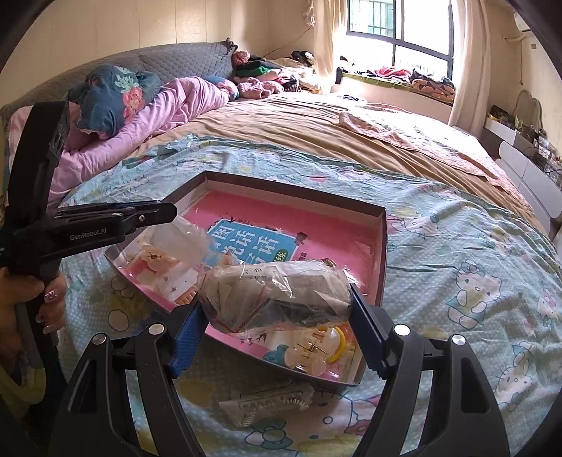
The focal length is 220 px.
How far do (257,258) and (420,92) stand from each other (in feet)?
9.185

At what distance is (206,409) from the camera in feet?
0.405

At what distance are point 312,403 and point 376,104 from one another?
1.611m

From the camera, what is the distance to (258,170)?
43.2cm

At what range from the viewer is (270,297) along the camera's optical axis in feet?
0.299

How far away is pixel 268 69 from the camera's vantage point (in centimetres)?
165.9

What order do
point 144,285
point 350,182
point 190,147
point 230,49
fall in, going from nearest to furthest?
point 144,285, point 350,182, point 190,147, point 230,49

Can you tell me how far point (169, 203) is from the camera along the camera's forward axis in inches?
6.85

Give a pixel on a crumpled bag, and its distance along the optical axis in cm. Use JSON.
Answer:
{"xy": [277, 291], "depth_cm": 9.3}

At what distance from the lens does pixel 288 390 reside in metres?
0.130

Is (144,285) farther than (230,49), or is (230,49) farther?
(230,49)

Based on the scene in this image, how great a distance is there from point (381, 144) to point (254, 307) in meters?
0.644

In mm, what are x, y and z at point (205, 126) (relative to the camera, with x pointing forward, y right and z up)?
(773, -303, 431)

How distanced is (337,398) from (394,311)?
4.22 inches

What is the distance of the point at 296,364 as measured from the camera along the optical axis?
135 millimetres

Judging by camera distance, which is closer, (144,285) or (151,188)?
(144,285)

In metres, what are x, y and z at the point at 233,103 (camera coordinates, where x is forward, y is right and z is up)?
(1.198, -0.294, 0.825)

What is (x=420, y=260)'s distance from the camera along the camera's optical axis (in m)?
0.239
